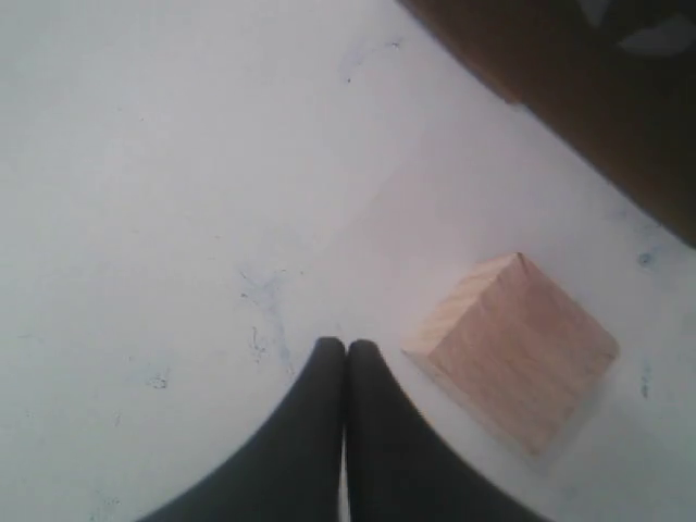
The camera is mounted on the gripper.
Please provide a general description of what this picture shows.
The picture shows a light wooden block resting on a pale surface, with dark gripper fingers at the bottom edge and part of a brown object in the upper right corner.

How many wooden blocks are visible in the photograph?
There is one wooden block visible.

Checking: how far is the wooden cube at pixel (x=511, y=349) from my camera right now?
21.6cm

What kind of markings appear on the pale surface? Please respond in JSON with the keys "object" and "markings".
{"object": "pale surface", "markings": "scattered dark scuffs and specks"}

